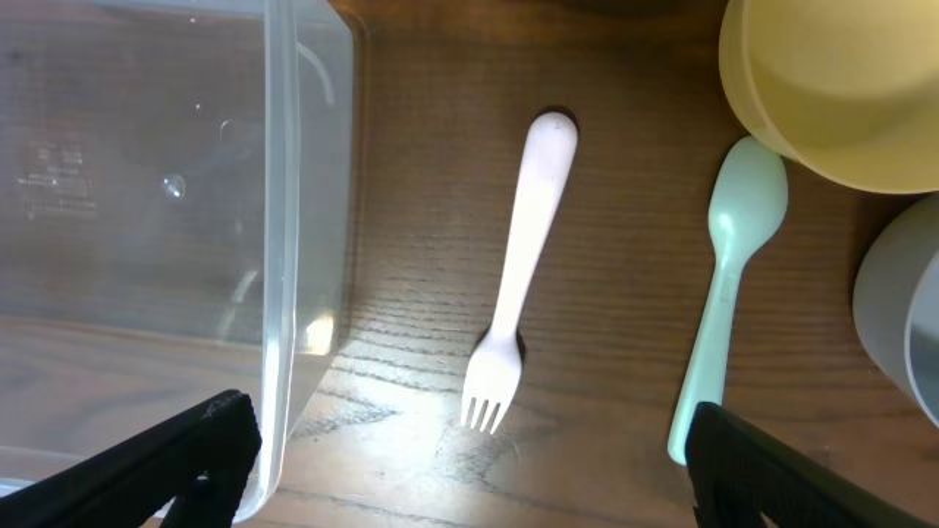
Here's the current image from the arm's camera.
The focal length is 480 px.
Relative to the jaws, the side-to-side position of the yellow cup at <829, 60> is 15 cm right.
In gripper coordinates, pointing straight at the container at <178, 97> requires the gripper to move up.
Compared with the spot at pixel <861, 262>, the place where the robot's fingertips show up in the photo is lower.
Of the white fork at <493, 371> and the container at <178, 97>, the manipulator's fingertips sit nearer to the white fork.
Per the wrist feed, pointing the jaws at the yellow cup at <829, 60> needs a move up.
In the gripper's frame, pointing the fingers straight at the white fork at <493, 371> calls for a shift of 1 cm right and 7 cm down.
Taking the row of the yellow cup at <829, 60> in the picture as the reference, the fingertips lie below it.
